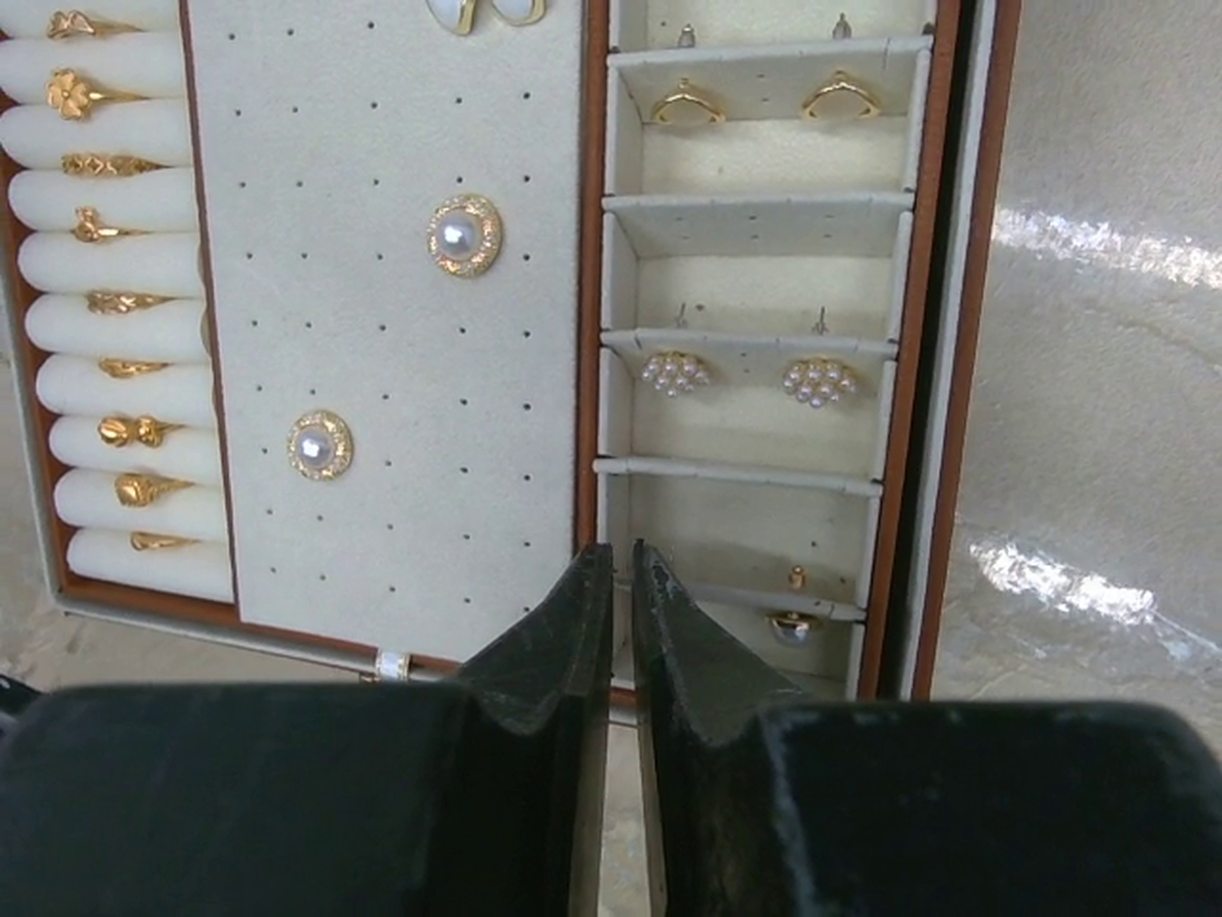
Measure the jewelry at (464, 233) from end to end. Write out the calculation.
Actual size ~ 1.5 cm
Edge pixels: (464, 195), (464, 277)
Size in pixels = 277 - 195 = 82 px
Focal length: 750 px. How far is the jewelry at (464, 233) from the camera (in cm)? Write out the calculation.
Depth = focal length * actual size / size in pixels = 750 * 1.5 / 82 = 13.7 cm
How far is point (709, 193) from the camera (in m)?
0.144
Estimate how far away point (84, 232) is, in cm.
17.3
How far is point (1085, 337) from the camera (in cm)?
17.3
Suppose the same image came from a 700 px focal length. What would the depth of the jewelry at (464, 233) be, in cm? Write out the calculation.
Depth = focal length * actual size / size in pixels = 700 * 1.5 / 82 = 12.8 cm
